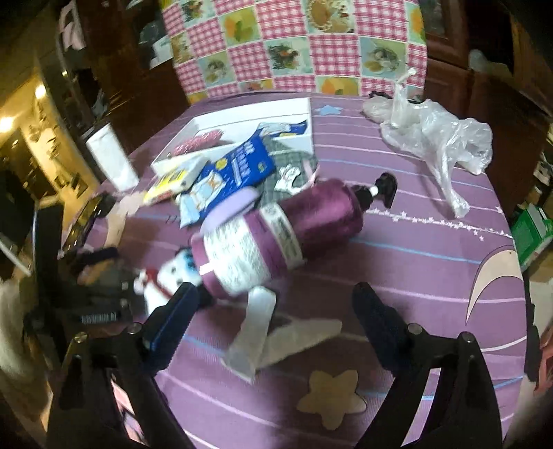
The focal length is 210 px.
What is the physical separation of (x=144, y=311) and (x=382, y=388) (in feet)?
0.663

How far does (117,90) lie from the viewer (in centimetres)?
71.1

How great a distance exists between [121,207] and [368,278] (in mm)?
399

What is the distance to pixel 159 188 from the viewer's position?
26.0 centimetres

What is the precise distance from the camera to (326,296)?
161 millimetres

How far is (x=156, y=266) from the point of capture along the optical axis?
0.213 m

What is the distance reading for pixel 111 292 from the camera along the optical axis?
13.6 centimetres

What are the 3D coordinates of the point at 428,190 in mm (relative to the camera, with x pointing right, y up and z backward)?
(192, 46, -210)

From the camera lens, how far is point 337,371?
12.1 cm

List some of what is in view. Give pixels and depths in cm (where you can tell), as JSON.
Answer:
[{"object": "clear wrapper", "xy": [252, 335]}, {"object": "plush dog", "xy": [166, 276], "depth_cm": 15.9}, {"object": "purple pump bottle", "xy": [277, 235], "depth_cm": 14.6}, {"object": "crumpled plastic bag", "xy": [439, 138], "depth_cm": 16.9}]

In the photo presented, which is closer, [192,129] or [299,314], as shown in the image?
[299,314]

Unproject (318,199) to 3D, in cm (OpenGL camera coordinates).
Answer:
(3.3, 2.1, -15.7)

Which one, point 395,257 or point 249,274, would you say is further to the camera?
point 395,257

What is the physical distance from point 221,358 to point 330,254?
130 mm

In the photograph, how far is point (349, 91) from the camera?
46.4 centimetres

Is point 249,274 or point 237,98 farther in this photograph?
point 237,98

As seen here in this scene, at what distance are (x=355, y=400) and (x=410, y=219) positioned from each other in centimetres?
17.9

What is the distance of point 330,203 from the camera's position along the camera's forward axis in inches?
6.09
